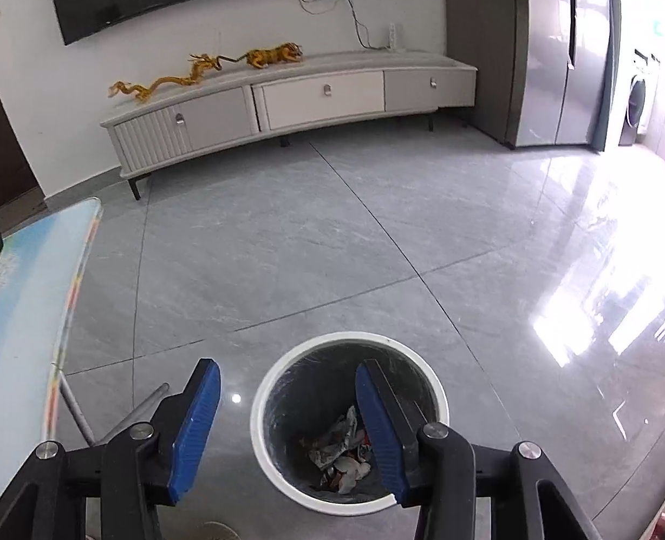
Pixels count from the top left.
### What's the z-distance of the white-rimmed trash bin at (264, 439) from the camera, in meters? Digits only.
0.363

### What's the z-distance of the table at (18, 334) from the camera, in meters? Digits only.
0.232

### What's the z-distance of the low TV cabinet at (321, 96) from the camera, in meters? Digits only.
1.330

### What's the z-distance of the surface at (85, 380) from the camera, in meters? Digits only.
0.665

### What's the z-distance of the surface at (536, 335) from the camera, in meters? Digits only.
0.749

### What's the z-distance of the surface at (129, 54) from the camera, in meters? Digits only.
1.073

